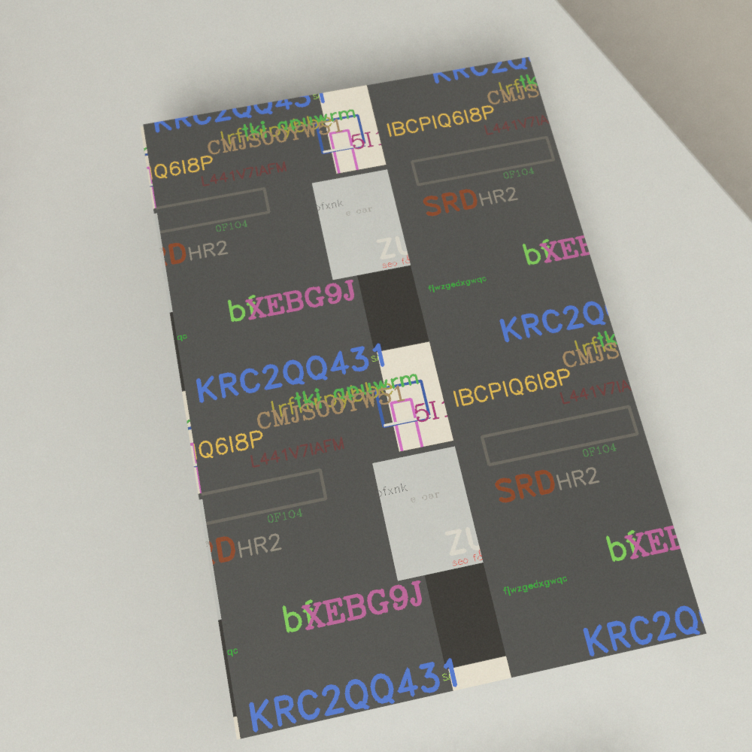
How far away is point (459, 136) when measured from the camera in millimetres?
280

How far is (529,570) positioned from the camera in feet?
0.79

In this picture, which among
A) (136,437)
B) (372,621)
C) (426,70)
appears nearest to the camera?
(372,621)

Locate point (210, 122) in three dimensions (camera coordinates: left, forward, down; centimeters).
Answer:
(4.9, 28.0, -7.5)

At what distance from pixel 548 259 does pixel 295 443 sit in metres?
0.09

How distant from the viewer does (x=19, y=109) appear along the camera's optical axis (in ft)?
1.05

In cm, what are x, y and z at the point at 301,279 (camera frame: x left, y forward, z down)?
(2.1, 26.5, -2.7)

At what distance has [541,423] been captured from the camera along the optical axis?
25.3cm

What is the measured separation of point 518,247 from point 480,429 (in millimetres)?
55

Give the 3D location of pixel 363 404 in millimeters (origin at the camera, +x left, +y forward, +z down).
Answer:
(3, 254, 8)

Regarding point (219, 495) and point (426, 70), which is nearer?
point (219, 495)

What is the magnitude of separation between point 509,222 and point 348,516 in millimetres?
95

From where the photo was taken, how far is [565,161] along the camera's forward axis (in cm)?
31.6

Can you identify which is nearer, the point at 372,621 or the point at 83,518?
the point at 372,621

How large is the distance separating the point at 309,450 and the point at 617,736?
116 millimetres

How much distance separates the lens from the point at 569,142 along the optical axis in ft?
1.04

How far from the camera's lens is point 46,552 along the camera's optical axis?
275 mm

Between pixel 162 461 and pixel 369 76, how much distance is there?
0.486 ft

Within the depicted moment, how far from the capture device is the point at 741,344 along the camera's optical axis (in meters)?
0.30

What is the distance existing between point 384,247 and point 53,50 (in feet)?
0.49

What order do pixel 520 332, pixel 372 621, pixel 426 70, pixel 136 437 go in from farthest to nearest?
pixel 426 70 > pixel 136 437 > pixel 520 332 > pixel 372 621

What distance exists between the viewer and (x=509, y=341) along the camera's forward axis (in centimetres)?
26.0
